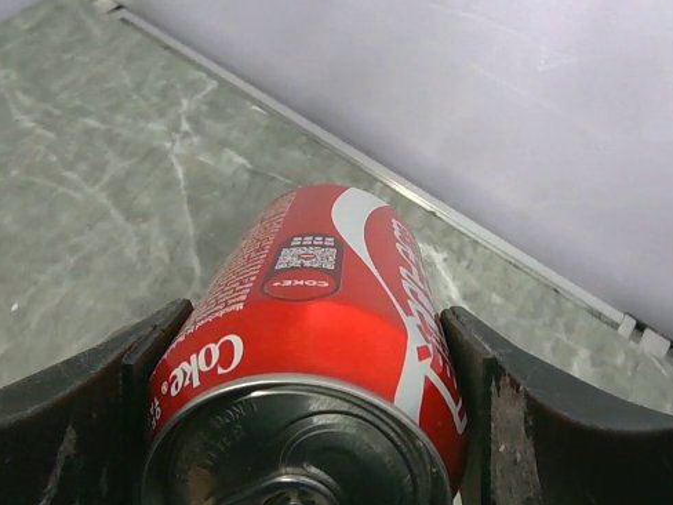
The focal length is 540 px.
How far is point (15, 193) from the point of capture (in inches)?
17.21

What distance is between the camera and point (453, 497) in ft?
0.327

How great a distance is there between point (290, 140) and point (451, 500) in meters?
0.420

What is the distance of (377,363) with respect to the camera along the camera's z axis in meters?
0.096

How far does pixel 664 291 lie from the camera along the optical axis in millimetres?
428

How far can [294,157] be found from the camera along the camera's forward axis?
47.8 cm

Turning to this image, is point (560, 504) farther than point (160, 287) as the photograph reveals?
No

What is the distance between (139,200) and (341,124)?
0.205m

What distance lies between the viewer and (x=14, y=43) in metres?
0.524

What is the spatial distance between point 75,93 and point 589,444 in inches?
21.21

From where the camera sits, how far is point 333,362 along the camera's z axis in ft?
0.308

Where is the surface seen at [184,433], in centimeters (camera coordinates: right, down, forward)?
(-2.7, 3.2, 9.5)

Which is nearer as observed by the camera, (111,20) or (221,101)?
(221,101)

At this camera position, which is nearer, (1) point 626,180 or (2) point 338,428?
(2) point 338,428

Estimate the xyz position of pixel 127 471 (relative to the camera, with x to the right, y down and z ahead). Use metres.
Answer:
(-0.041, 0.042, 0.105)

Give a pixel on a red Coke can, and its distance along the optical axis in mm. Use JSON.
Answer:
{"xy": [330, 268], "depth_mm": 117}

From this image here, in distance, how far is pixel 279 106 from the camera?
0.522 meters

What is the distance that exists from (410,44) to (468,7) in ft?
0.199
